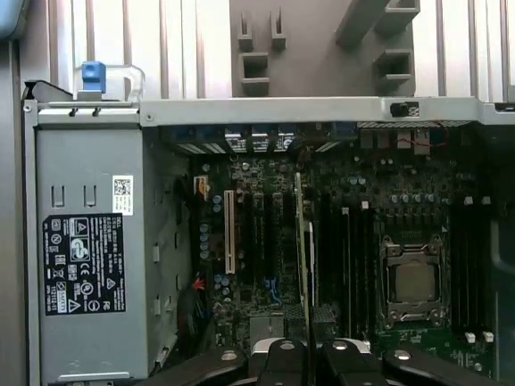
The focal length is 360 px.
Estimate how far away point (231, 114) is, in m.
0.227
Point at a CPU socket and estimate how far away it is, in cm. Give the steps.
Location: (415, 270)
Opposite edges: (413, 244), (416, 320)
Size in pixels = sqrt((416 - 413)^2 + (320 - 244)^2) = 76 px
True size: about 8.3 cm
Distance from the camera = focal length * true size / size in pixels = 360 * 8.3 / 76 = 39.3 cm
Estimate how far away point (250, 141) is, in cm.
29.2
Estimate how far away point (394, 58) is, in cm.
36.9
